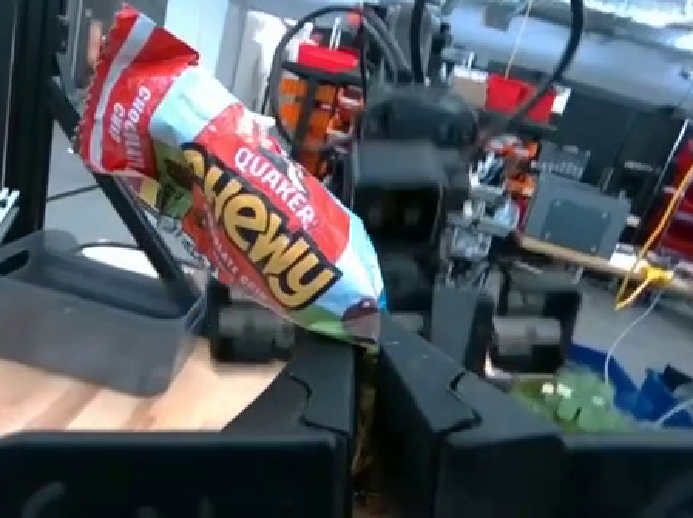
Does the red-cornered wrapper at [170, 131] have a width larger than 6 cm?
No.
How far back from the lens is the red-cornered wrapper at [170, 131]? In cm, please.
Around 8.9 cm.
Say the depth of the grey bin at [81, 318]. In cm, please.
Around 41.2 cm.
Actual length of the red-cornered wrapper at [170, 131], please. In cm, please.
Around 6.7 cm.
